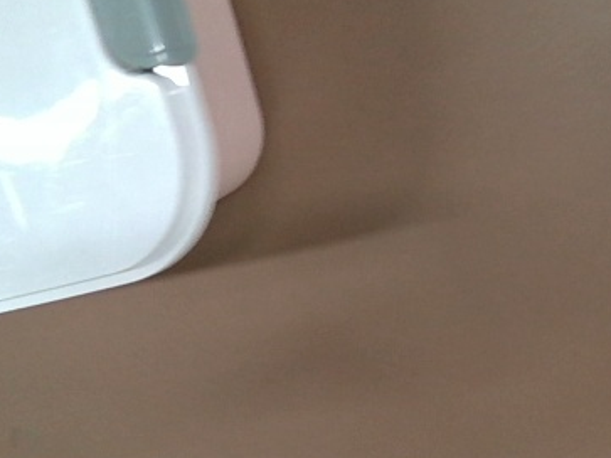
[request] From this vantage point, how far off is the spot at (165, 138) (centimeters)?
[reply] That's 29.0 cm.
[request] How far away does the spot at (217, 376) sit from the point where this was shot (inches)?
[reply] The camera is 19.4 in from the spot at (217, 376).
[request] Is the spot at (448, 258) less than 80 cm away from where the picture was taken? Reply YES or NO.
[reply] YES
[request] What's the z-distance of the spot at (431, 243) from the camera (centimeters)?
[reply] That's 41.9 cm.
